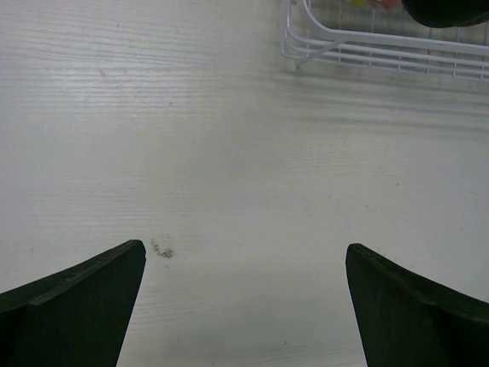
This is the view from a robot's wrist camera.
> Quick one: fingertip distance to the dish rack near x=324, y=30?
~0.135 meters.
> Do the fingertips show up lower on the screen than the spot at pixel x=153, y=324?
No.
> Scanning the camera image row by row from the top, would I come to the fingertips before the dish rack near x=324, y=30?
No.
